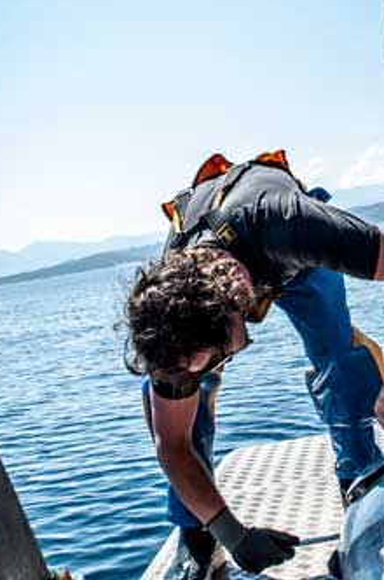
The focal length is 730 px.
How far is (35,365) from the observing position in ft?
73.9

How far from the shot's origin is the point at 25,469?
31.3ft

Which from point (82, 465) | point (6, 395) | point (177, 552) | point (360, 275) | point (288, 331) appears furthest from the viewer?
point (288, 331)

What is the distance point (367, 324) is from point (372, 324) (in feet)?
0.50

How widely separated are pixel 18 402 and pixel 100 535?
9267 millimetres

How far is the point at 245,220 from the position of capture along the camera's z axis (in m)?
2.97

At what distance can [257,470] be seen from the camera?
16.8 feet

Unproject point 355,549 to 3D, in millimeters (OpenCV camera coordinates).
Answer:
(467, 728, 2123)

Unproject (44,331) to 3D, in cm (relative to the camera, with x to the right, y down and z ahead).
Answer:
(-746, 197, 3920)

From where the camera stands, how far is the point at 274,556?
2821 mm

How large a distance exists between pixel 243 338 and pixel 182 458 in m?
0.56

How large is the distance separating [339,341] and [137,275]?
1.09 metres

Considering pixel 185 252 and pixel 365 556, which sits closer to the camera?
pixel 365 556

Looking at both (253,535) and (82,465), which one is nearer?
(253,535)

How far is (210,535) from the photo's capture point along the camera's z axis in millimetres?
3463

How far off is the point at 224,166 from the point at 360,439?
5.17ft

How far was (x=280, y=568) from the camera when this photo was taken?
11.1 ft

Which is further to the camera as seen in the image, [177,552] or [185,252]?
[177,552]

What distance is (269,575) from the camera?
3.30 metres

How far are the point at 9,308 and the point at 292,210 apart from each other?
273ft

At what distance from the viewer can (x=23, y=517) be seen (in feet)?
4.66

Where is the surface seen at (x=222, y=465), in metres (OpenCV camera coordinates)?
(0.23, 1.24, 5.40)

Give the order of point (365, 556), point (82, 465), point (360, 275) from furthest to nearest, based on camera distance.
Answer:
point (82, 465) → point (360, 275) → point (365, 556)
